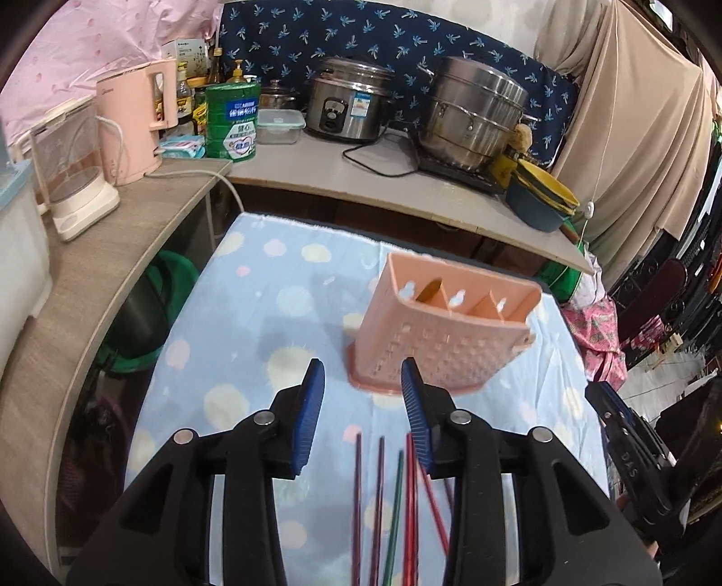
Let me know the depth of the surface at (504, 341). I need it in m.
roughly 0.230 m
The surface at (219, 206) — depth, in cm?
roughly 63.7 cm
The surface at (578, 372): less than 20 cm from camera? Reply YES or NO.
NO
